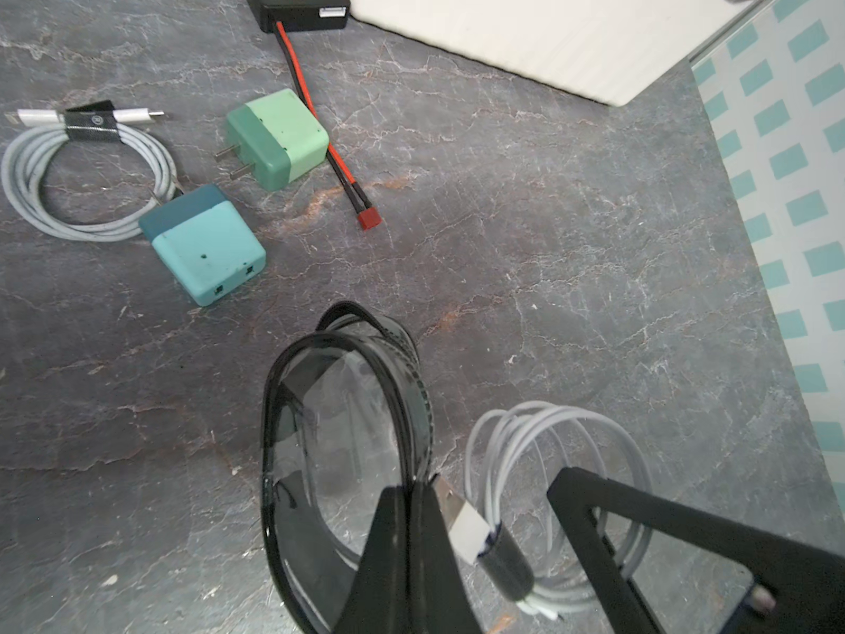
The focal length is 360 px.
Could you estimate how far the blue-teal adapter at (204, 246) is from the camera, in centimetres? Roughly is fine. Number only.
17

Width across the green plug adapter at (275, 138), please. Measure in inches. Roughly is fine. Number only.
2

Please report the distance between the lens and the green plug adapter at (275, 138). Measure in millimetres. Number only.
203

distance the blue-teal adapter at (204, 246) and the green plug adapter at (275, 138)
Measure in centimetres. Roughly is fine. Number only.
7

